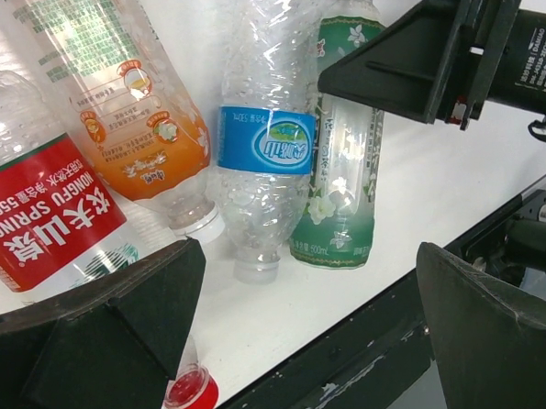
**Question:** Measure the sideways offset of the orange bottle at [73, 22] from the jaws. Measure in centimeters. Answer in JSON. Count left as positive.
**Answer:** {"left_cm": 10.7}

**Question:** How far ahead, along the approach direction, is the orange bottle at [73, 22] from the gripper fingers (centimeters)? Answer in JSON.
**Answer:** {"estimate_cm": 9.3}

